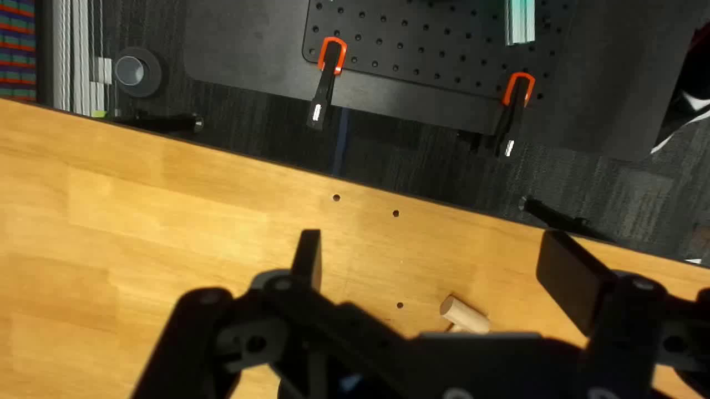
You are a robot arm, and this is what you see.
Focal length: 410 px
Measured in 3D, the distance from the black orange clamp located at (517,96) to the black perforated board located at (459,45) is 0.091 m.
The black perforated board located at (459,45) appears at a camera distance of 0.481 m.
